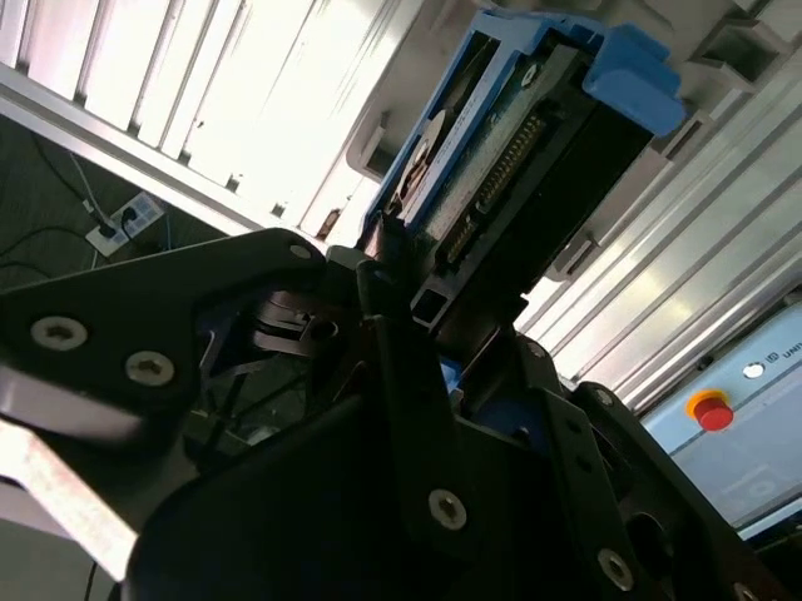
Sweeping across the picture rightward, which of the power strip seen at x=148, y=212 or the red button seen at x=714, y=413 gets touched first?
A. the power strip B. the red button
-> A
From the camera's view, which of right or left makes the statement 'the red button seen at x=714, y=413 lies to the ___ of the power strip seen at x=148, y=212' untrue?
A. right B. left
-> B
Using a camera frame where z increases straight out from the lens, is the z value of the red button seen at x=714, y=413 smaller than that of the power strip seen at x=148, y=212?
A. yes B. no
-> A
